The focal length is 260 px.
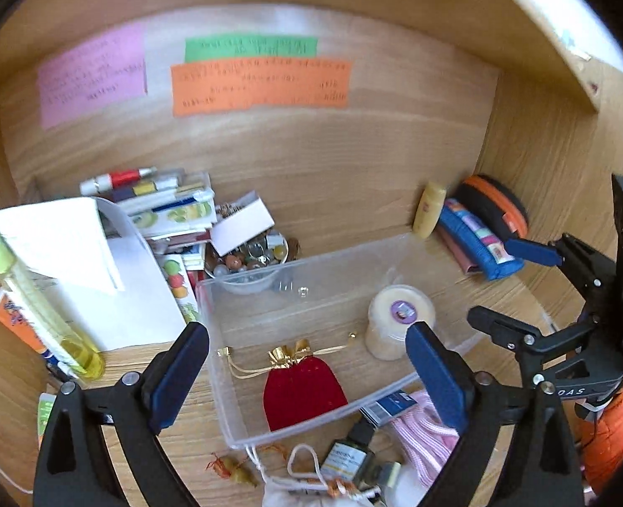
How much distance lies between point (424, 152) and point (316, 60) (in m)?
0.238

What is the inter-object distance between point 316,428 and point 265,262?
189mm

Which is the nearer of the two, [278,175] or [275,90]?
[275,90]

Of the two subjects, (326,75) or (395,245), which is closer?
(326,75)

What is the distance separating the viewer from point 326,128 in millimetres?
303

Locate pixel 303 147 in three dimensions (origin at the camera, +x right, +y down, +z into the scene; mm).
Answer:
(-10, -136, 311)

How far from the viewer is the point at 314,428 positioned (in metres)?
0.206

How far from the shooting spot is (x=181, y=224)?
0.674ft

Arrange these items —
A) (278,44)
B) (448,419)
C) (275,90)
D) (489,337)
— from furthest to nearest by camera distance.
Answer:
(489,337), (275,90), (278,44), (448,419)

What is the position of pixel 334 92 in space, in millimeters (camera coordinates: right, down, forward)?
(28, -199, 272)

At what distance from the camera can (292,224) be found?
0.380 meters

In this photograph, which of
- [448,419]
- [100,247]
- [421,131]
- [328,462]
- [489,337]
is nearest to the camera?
[448,419]

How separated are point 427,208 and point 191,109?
0.388 m

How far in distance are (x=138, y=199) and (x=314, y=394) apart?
0.258 m

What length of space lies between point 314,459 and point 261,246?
0.236m

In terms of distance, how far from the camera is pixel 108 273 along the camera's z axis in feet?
0.409

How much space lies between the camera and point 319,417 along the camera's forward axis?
0.507 ft

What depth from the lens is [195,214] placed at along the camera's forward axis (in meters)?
0.218

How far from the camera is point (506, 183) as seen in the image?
37.0 cm

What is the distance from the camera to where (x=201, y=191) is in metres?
0.233

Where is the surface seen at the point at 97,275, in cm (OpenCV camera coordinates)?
(-14.1, 1.5, 12.5)

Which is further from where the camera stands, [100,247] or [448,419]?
[100,247]

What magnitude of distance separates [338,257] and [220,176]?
175mm
